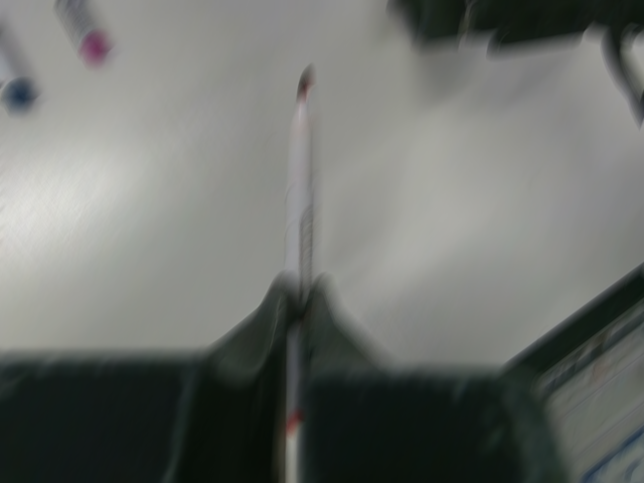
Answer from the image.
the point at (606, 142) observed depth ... 265mm
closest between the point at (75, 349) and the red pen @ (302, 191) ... The red pen @ (302, 191)
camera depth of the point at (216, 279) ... 214mm
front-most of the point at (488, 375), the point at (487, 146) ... The point at (488, 375)
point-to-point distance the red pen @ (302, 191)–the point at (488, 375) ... 105mm
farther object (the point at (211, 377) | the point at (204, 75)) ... The point at (204, 75)
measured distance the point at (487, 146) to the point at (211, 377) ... 250mm
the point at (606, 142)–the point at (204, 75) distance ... 264mm
